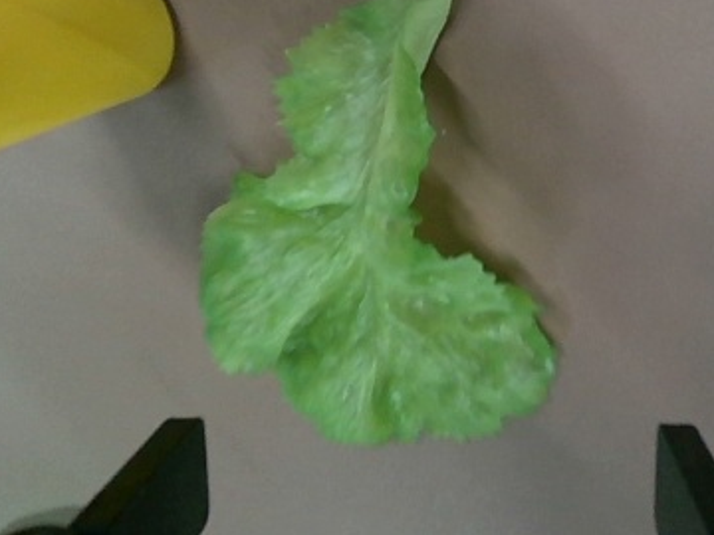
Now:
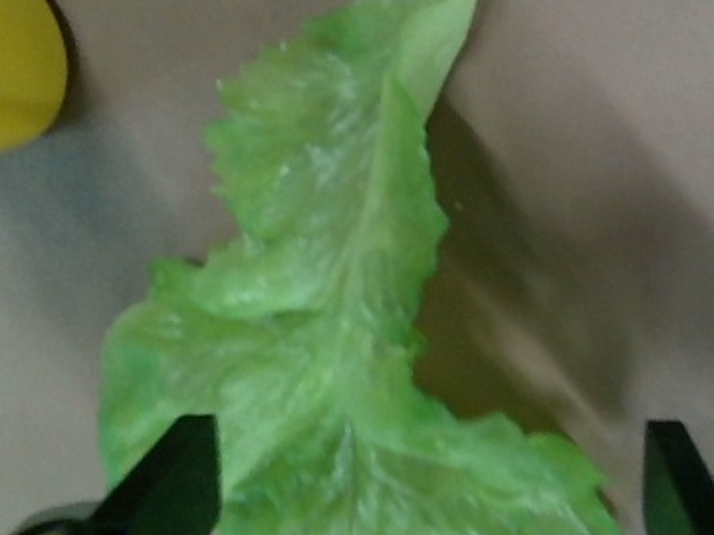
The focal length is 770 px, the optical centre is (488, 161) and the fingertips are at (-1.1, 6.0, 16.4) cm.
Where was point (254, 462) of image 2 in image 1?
[304, 314]
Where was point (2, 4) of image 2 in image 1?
[131, 0]
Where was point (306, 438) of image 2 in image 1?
[340, 297]
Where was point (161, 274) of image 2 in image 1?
[242, 182]
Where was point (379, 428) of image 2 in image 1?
[392, 271]
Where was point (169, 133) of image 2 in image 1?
[244, 86]
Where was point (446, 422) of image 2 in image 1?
[436, 260]
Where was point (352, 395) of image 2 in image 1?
[373, 256]
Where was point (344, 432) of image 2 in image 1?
[366, 289]
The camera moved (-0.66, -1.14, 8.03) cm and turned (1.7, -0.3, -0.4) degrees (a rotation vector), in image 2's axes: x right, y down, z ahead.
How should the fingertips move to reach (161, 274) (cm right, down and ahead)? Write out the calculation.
Match in image 1: (242, 182)
Lens distortion: small
With the camera's turn undone = (242, 182) rotated by (-1.7, 0.3, 0.4) degrees = (246, 203)
Disparity in x = 246 − 161 = 85 px
Pixels from centre = 246 − 488 = -242 px
Depth = (focal length × move right − pixels from centre × move ahead) / disparity = (770 × (-0.66) − (-242) × 8.03) / 85 = (-508.2 − (-1943.26)) / 85 = 1435.06 / 85 = 16.9 cm
Right of the camera = (x − centre x) × depth / focal length = (161 − 488) × 16.9 / 770 = -7.2 cm
Down from the camera = (y − centre y) × depth / focal length = (274 − 161) × 16.9 / 770 = 2.5 cm
Offset = (right, down, depth) − fingertips = (-7.2, 2.5, 16.9) − (-1.1, 6.0, 16.4) = (-6.1, -3.5, 0.5) cm
Between the fingers? no
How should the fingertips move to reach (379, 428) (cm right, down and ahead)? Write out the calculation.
Match in image 1: (392, 271)
Lens distortion: small
With the camera's turn undone = (392, 271) rotated by (-1.7, 0.3, 0.4) degrees = (395, 294)
Disparity in y = 294 − 428 = -134 px
Pixels from centre = 294 − 161 = 133 px
Depth = (focal length × move down − pixels from centre × move ahead) / disparity = (770 × (-1.14) − 133 × 8.03) / (-134) = (-877.8 − 1067.99) / (-134) = -1945.79 / (-134) = 14.5 cm
Right of the camera = (x − centre x) × depth / focal length = (379 − 488) × 14.5 / 770 = -2.1 cm
Down from the camera = (y − centre y) × depth / focal length = (428 − 161) × 14.5 / 770 = 5.0 cm
Offset = (right, down, depth) − fingertips = (-2.1, 5.0, 14.5) − (-1.1, 6.0, 16.4) = (-1.0, -1.0, -1.9) cm
Between the fingers? maybe
